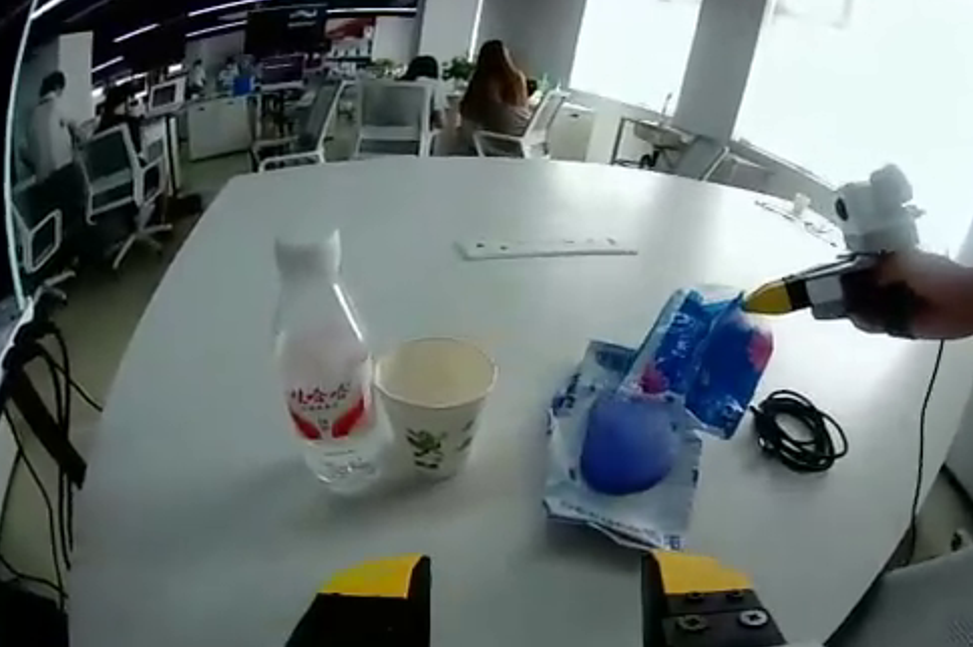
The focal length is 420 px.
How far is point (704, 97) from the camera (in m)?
2.479
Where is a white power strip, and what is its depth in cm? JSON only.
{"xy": [477, 250], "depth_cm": 55.8}
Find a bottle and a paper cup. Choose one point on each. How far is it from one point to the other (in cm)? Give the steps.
Bottle: pixel (320, 350), depth: about 18.6 cm
Paper cup: pixel (437, 380), depth: about 27.7 cm
Gap across the image: about 4.1 cm
Depth gap = 27.7 - 18.6 = 9.1 cm
Straight-line distance = sqrt(gap across the image^2 + depth gap^2) = sqrt(4.1^2 + 9.1^2) = 10.0 cm
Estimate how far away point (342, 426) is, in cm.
21.5
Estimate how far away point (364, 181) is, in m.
0.752
